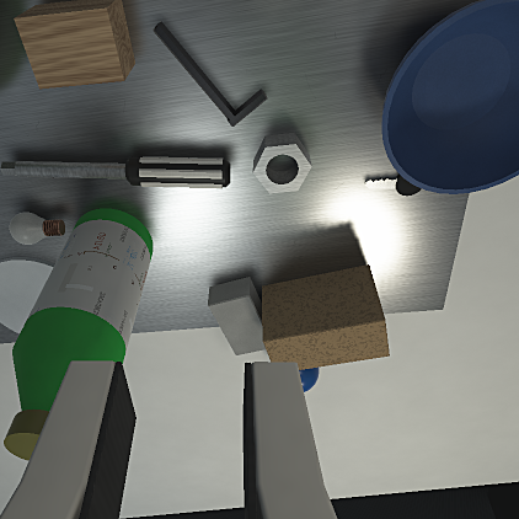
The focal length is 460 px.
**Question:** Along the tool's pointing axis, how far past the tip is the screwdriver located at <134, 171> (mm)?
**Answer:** 205 mm

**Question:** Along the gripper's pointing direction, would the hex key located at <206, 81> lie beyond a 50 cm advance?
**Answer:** No

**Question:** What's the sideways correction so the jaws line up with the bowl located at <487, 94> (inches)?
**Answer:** Right by 6.2 in

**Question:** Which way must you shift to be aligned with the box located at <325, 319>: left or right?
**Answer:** Right

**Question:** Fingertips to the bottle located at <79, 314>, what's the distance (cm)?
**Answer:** 16.9 cm

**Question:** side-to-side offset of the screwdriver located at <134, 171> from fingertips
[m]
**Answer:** Left by 0.052 m

